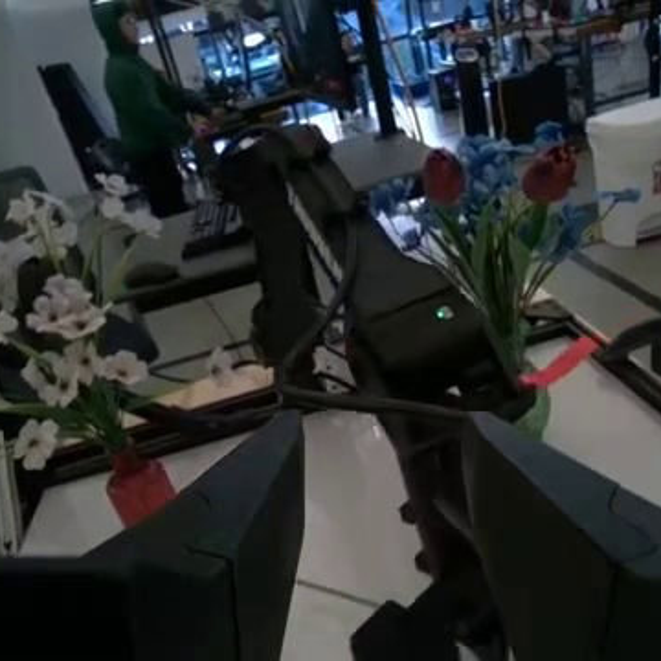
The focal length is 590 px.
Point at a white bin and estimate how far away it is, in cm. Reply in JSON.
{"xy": [639, 136], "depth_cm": 275.3}
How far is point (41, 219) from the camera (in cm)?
46.3
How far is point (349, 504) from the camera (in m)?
0.619
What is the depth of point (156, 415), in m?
0.749
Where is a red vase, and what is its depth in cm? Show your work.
Location: (140, 489)
Edges: (110, 496), (164, 469)
Apparent size = sqrt((164 - 110)**2 + (496 - 469)**2) = 60 px
Physical size ~ 5.8 cm
Depth = focal length * physical size / apparent size = 590 * 5.8 / 60 = 57.0 cm
